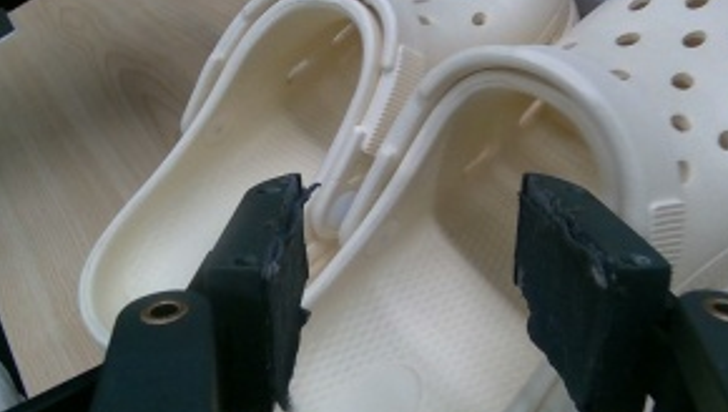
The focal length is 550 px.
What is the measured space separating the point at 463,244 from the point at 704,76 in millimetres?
102

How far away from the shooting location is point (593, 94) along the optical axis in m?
0.13

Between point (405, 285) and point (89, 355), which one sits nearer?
point (405, 285)

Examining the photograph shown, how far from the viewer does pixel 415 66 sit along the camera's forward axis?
0.18 meters

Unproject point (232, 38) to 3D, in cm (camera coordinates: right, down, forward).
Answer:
(-5.5, -7.0, 22.5)

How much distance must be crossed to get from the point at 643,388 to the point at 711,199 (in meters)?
0.11

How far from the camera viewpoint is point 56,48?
407 mm

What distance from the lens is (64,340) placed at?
0.26m

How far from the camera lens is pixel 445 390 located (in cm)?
19.8

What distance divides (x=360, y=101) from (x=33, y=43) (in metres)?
0.36

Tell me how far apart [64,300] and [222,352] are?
0.24 metres

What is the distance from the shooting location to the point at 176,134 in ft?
1.05

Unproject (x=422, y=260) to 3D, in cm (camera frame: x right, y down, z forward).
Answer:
(2.3, 2.1, 21.6)

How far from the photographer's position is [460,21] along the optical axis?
0.21 metres

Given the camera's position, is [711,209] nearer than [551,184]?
No

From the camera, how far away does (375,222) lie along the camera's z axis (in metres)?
0.18

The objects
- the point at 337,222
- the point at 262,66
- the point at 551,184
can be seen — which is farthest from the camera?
the point at 262,66

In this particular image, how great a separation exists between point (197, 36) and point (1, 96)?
0.15 metres

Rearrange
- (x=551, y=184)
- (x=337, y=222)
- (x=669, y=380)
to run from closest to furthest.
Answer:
(x=669, y=380)
(x=551, y=184)
(x=337, y=222)

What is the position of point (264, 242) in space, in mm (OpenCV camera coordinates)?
(-14, 5, 80)

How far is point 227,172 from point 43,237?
0.418ft

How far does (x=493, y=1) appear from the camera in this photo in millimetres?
220
